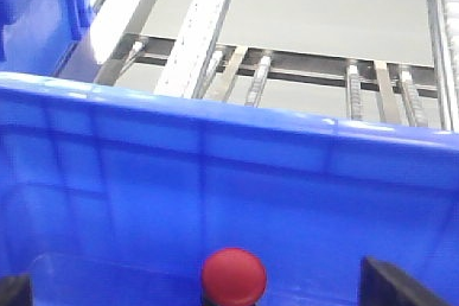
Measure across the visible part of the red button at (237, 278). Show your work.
True size ≈ 3.7 cm
Opposite edges: (202, 278), (266, 278)
Apparent size = 266 - 202 = 64 px
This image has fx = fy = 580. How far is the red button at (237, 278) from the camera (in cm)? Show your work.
Depth = focal length × true size / apparent size = 580 × 3.7 / 64 = 33.5 cm
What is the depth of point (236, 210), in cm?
35.4
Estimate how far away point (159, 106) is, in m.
0.314
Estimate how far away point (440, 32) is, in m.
0.669
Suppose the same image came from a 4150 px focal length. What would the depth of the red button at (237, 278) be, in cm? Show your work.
Depth = focal length × true size / apparent size = 4150 × 3.7 / 64 = 239.9 cm
